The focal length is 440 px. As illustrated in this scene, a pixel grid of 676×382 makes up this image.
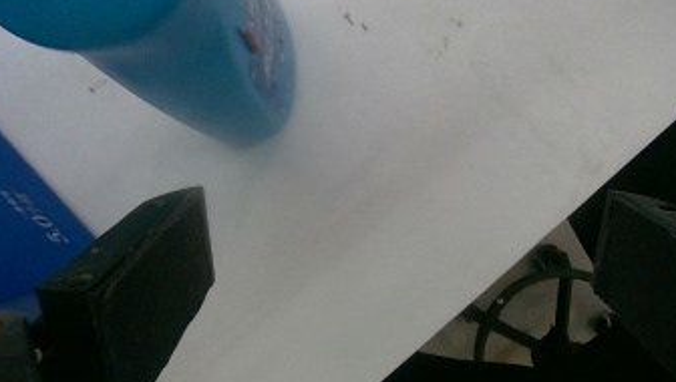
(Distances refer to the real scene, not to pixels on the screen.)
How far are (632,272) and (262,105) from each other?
5.49 inches

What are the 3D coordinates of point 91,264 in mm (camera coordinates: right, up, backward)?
(-37, -11, -68)

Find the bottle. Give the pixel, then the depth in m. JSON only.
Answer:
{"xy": [182, 35], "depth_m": 0.095}

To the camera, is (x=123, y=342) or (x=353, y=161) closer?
(x=123, y=342)

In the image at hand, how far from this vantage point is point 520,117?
237 millimetres

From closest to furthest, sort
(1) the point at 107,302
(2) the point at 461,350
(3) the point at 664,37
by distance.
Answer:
(1) the point at 107,302
(3) the point at 664,37
(2) the point at 461,350

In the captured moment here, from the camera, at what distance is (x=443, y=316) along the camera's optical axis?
0.782ft

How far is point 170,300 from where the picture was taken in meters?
0.083

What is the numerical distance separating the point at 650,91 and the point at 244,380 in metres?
0.277

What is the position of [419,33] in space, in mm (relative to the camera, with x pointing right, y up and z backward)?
(45, 88, -238)

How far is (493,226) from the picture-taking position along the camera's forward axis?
238mm

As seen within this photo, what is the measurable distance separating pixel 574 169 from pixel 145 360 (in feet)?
0.768

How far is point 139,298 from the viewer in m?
0.072

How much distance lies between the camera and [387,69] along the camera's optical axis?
0.780 feet

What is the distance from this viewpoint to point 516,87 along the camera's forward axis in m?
0.237

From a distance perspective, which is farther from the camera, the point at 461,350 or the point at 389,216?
the point at 461,350

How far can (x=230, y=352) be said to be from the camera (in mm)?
239

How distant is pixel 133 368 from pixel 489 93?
21.9 cm
